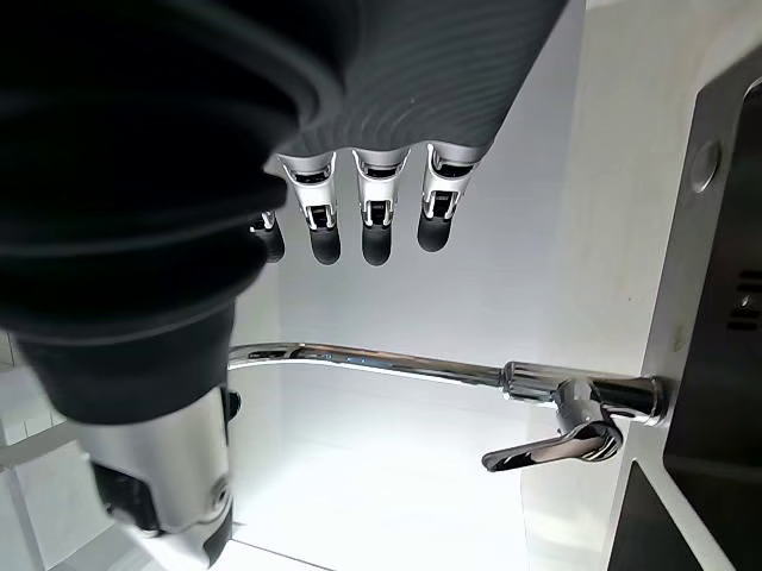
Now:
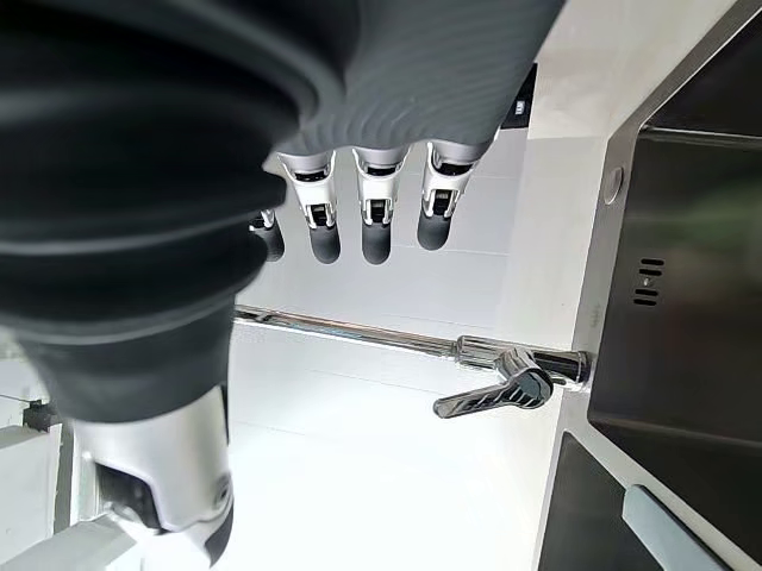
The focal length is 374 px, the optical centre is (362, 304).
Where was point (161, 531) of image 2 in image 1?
on the gripper
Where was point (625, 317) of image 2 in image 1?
[717, 343]
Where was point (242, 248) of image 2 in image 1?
on the gripper
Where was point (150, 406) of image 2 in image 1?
on the gripper
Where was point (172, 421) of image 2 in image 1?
on the gripper
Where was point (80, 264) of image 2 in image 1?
on the gripper
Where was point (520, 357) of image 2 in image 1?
[580, 392]
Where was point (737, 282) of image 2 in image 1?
out of view
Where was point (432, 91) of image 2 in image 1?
on the gripper
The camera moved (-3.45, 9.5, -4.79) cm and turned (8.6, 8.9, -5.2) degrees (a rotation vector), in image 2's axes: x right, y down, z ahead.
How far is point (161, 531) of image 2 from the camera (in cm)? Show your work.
In image 1: it moves with the camera, so can't triangulate
Depth by eye ≈ 7.1 cm
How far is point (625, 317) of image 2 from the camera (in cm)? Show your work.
In image 1: (717, 343)
Lens distortion: small
Without the rotation = (717, 343) rotated by (-8.6, -8.9, 5.2) degrees = (622, 420)
Shift in y = 420 - 317 = 103 px
Pixels from centre = 420 - 304 = 116 px
Depth = (focal length × move down - pixels from centre × move ahead) / shift = (374 × 9.5 - 116 × (-4.79)) / 103 = (3553 - (-555.64)) / 103 = 4108.64 / 103 = 39.9 cm
